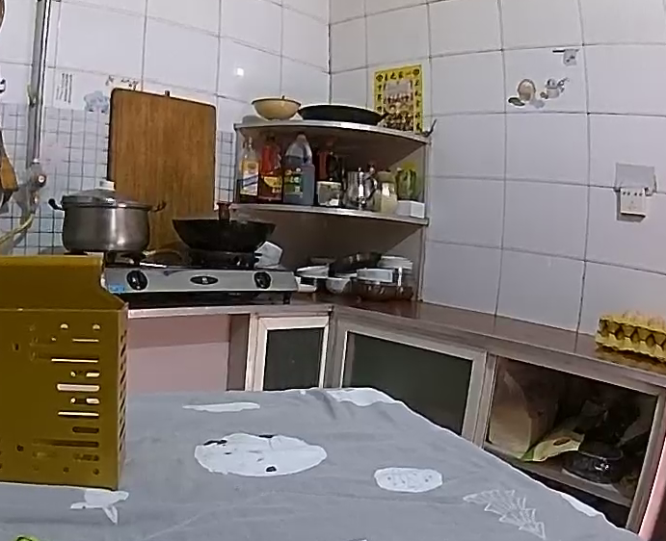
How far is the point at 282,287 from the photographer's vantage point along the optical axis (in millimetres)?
1790

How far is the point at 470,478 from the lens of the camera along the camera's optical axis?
1.560 ft

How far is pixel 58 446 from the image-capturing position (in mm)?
372

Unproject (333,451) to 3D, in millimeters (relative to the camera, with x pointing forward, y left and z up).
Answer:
(507, -4, -158)

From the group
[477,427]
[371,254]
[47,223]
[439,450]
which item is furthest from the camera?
[371,254]

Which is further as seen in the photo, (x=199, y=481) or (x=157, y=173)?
(x=157, y=173)

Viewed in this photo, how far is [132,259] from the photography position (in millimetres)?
1574

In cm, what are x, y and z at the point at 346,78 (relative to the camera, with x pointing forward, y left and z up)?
(259.3, -9.6, 86.4)

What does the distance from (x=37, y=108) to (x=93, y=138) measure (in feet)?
0.81

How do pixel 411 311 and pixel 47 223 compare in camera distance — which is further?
pixel 411 311

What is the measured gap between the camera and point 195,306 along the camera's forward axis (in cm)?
149.3

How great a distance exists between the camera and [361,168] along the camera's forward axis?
7.702ft

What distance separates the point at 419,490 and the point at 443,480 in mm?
32

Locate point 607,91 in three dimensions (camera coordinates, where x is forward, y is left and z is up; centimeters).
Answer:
(182.7, -96.6, 63.6)

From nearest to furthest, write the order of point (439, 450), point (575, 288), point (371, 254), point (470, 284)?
point (439, 450)
point (575, 288)
point (470, 284)
point (371, 254)

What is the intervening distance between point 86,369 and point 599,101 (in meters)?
1.96

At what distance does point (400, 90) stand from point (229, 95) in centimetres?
69.7

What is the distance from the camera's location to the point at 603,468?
4.399 feet

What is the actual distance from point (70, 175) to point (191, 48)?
0.71 metres

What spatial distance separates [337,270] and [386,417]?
69.23 inches

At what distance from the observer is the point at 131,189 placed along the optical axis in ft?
6.30

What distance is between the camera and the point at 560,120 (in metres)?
1.95

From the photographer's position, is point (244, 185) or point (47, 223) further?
point (244, 185)
